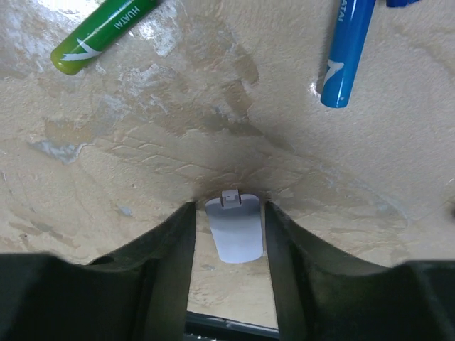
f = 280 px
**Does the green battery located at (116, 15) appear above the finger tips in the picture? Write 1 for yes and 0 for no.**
1

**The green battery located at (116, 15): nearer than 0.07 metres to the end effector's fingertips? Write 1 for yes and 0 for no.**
0

